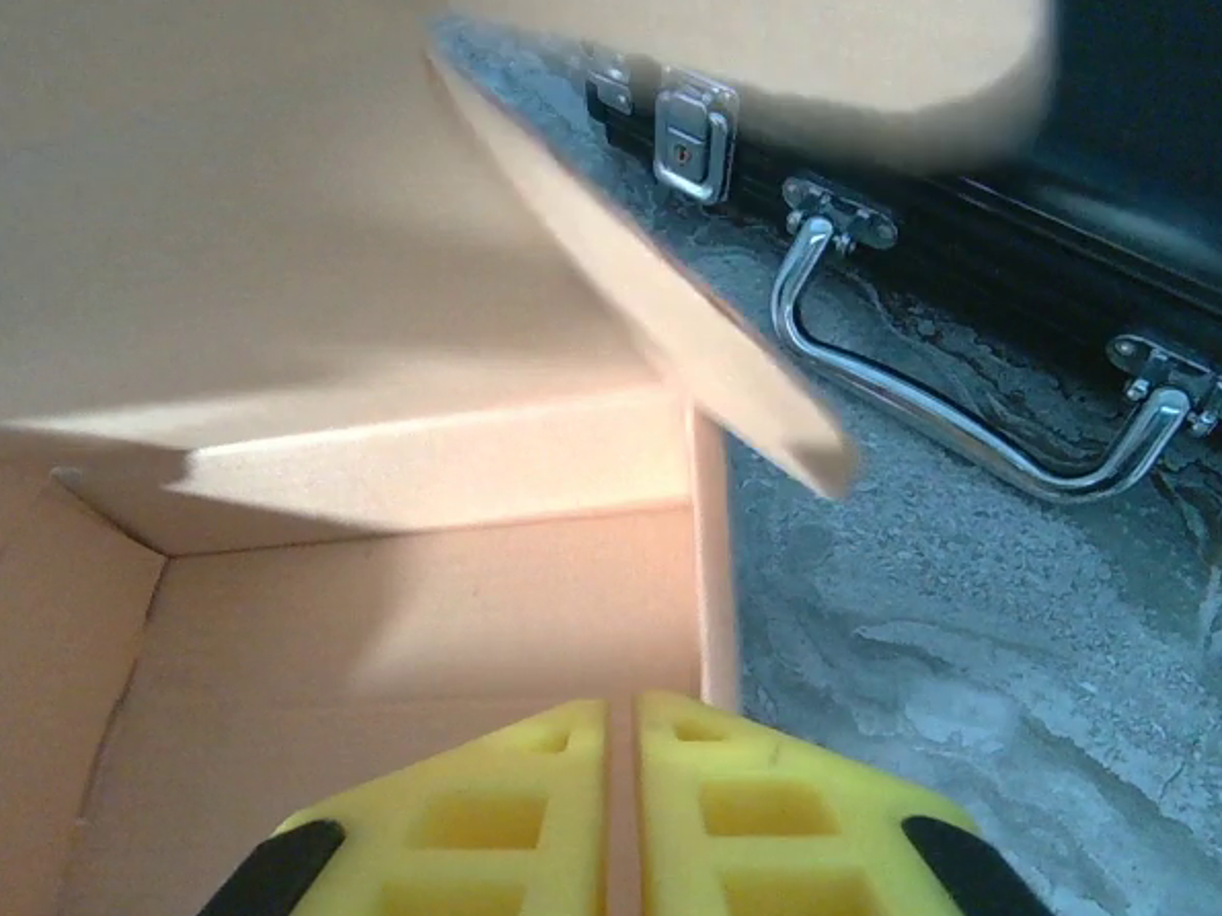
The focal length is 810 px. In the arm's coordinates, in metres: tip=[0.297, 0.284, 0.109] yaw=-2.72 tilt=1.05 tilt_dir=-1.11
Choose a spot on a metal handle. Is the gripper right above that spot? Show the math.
Metal handle: at (1157, 420)
Going straight down, the gripper lands at: (654, 845)
Offset right in the picture ≈ 0.122 m
Offset up in the picture ≈ 0.083 m
Picture right, in the arm's axes = (cos(yaw), sin(yaw)) = (cos(-2.72), sin(-2.72)) = (-0.912, -0.409)
Picture up, in the arm's axes = (-sin(yaw), cos(yaw)) = (0.409, -0.912)
Move = offset right × picture right + offset up × picture up = 0.122 × (-0.912, -0.409) + 0.083 × (0.409, -0.912) = (-0.077, -0.126) m
Target = tip + move = (0.297, 0.284) + (-0.077, -0.126) = (0.220, 0.158) m
Distance to move = √((-0.077)² + (-0.126)²) = 0.148 m
Lined up (within 0.02 m)? 0.148 ≥ 0.02, so no
